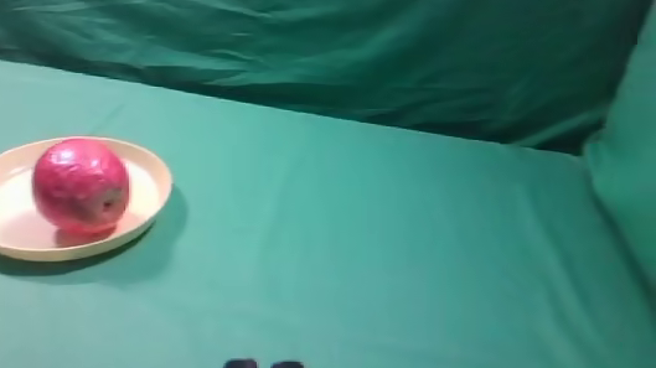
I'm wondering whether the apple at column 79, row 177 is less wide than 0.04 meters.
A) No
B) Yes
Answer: A)
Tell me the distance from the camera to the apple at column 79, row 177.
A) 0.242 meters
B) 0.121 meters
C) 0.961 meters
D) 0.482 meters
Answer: D)
